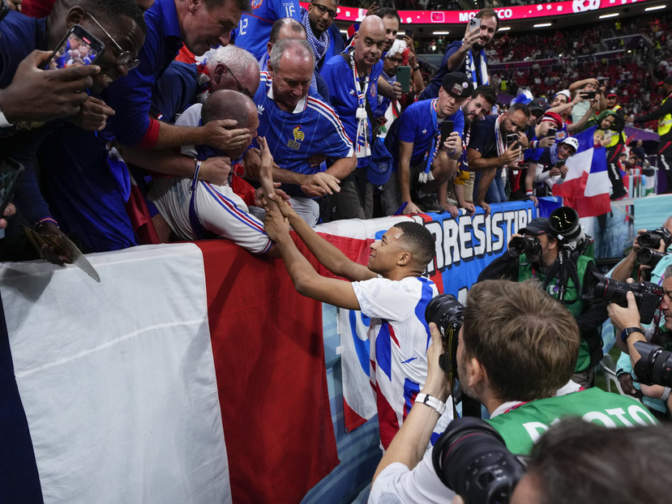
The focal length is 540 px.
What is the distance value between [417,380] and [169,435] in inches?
51.8

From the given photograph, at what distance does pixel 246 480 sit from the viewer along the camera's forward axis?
2476mm

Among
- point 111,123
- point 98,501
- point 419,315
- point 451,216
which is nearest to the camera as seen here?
point 98,501

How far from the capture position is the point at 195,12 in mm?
2214

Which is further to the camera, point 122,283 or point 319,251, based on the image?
point 319,251

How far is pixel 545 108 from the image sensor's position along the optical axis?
865cm

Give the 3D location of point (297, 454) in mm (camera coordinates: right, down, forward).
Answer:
(-201, 1063, 2836)

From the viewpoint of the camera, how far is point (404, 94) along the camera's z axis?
5.81 m

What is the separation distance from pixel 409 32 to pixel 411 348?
83.5 feet

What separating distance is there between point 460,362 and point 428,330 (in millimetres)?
1021

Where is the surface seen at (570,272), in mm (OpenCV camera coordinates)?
(2004, 177, 4684)

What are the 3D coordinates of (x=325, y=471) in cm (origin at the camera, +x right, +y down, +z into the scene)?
(-6, 127, 313)

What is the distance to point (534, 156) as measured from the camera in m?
8.46

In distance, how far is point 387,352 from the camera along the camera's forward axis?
2.87 m

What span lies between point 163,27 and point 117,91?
0.36 meters

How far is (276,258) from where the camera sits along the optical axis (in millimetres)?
2864

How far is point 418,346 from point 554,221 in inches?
105

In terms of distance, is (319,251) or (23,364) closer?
(23,364)

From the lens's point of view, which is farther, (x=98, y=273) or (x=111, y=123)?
(x=111, y=123)

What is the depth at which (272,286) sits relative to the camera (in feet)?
9.26

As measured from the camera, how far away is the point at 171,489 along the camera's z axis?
2027 mm

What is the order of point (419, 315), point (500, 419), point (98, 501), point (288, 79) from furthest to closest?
1. point (288, 79)
2. point (419, 315)
3. point (98, 501)
4. point (500, 419)

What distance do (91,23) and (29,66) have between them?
1.03 ft
